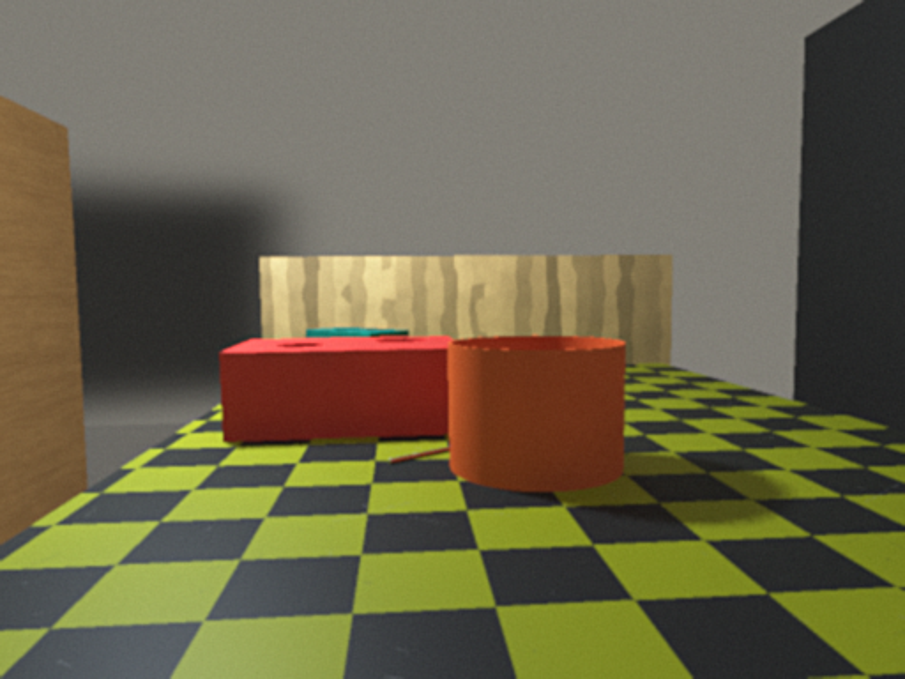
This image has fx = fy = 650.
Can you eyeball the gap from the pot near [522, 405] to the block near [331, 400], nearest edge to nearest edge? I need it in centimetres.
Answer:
4.6
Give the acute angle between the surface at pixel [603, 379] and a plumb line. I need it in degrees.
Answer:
0
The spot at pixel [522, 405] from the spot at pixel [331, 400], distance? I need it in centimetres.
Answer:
18.6
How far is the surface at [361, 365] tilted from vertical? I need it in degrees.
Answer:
0
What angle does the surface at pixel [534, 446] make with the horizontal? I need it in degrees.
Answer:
90
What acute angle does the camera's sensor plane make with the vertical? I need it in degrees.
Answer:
5
